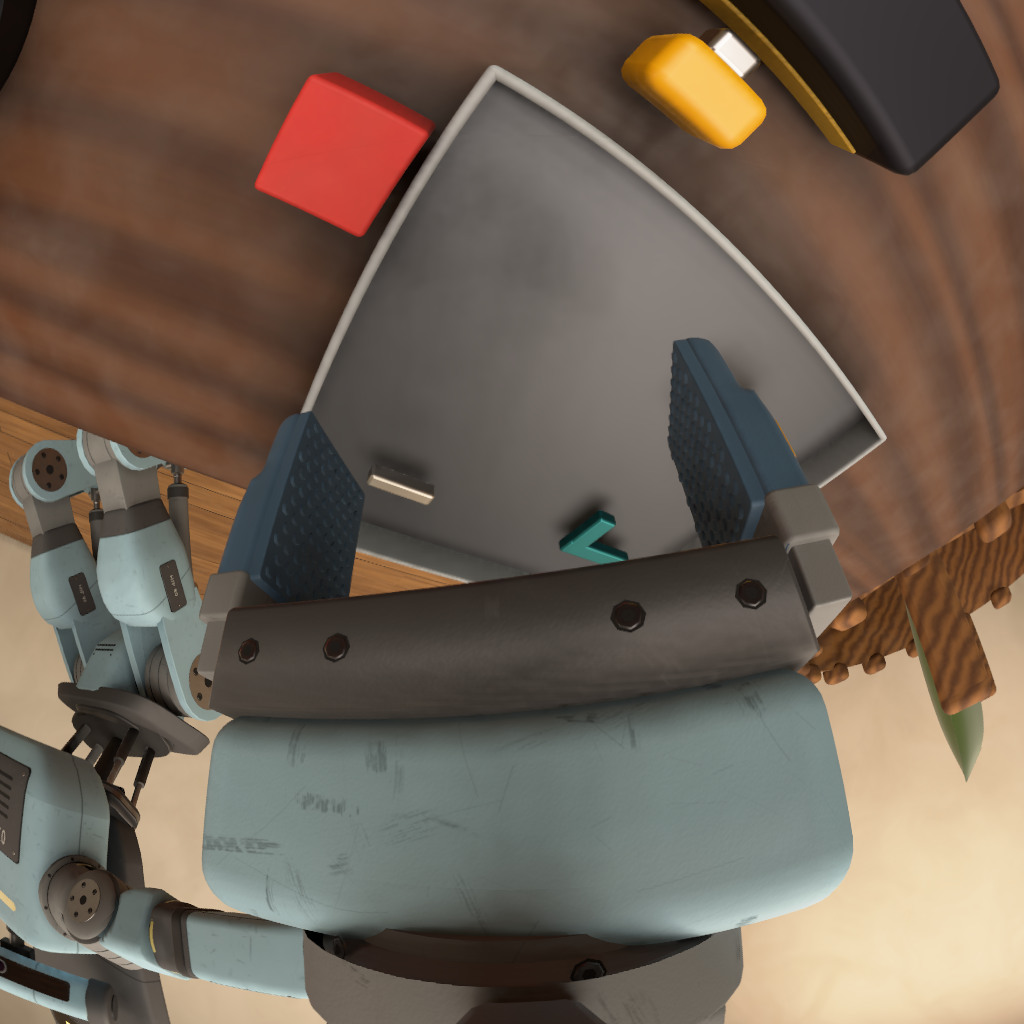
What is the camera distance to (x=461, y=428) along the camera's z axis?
0.225 metres

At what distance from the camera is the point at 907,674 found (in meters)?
1.614

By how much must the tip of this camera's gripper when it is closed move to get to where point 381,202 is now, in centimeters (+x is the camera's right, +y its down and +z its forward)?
(-3.5, -6.7, -1.2)

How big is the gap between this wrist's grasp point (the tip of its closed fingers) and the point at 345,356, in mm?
98

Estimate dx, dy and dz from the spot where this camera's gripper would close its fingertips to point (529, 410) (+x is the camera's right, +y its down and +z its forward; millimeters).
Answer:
(12, -23, 89)

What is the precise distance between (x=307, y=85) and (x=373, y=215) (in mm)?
47

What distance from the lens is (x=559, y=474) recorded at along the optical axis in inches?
10.03

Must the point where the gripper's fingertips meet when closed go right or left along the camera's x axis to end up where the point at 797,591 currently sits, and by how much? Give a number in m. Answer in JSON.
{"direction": "right", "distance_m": 0.044}

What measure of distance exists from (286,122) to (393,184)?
0.038 m

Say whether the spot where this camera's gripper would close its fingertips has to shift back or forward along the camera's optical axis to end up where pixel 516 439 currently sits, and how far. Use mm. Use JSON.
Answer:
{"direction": "forward", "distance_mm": 104}

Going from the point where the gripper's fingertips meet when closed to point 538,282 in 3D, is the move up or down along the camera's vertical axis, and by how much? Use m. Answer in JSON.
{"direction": "up", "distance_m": 0.062}

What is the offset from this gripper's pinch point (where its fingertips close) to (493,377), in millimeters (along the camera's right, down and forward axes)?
(-4, -34, 73)

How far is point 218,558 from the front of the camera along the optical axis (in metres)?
1.754

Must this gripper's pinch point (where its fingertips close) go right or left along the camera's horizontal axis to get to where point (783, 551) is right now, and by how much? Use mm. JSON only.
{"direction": "right", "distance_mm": 44}

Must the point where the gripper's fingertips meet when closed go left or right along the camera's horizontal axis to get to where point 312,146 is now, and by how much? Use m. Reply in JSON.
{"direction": "left", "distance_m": 0.052}

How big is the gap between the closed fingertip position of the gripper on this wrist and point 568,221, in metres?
0.083

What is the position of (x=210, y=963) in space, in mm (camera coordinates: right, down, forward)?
(-295, 442, 252)

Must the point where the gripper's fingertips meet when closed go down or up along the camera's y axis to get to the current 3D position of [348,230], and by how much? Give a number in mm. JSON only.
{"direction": "up", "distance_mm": 62}

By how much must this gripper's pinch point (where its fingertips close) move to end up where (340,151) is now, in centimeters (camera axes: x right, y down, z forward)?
(-4.4, -7.7, -2.7)

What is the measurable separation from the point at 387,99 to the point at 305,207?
42 millimetres
